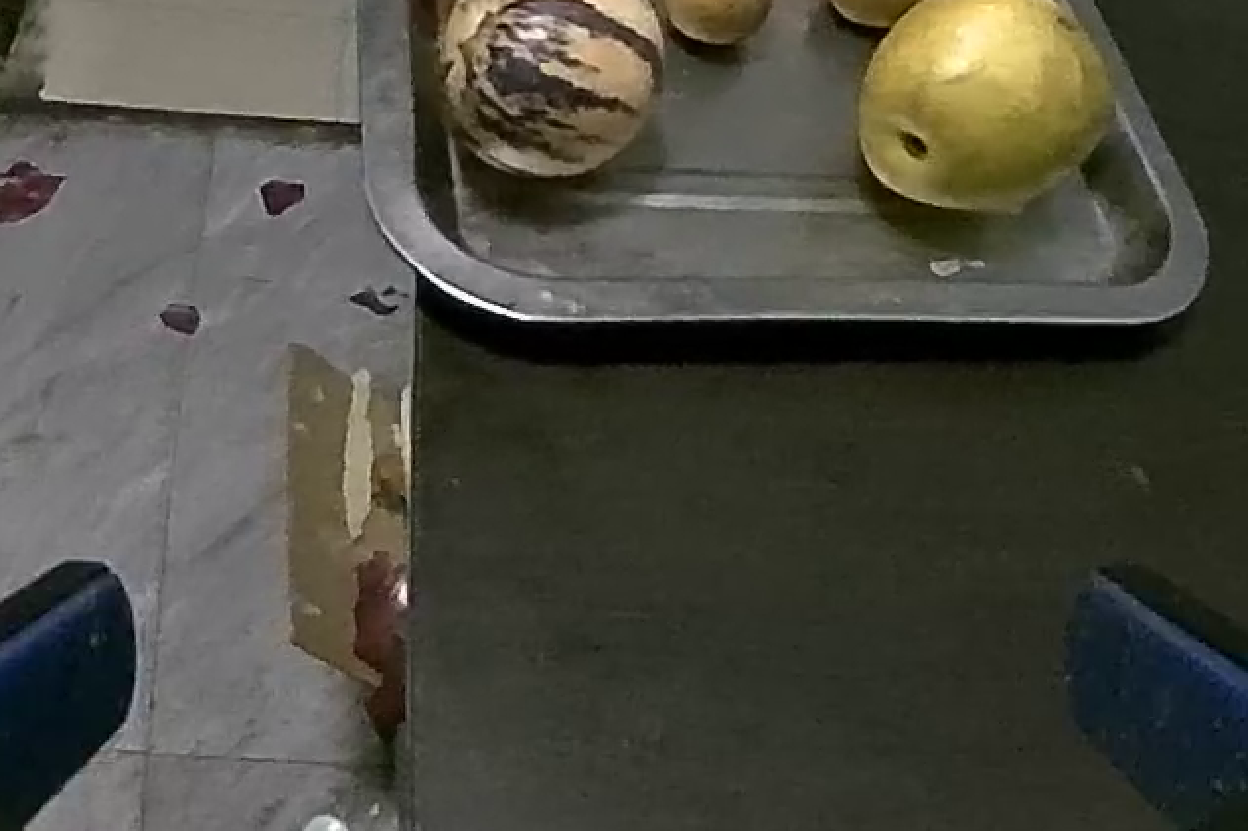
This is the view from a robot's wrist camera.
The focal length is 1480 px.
[request] Which direction, left or right as seen in the image, should the big yellow pear at [978, 95] be nudged to get it farther from the stripy melon at [551, 58]?
[A] left [B] right
[reply] B
[request] Along the image's horizontal, which way should someone push the stripy melon at [551, 58] to move it toward the big yellow pear at [978, 95], right or left?
[A] right [B] left
[reply] A
[request] If the metal tray at [1150, 214] were shoved to the right across the picture, would it head toward the middle or the edge?
[A] the edge [B] the middle
[reply] A
[request] Does the metal tray at [1150, 214] come after or before the image centre in a right-to-left scan?
[A] before [B] after
[reply] A
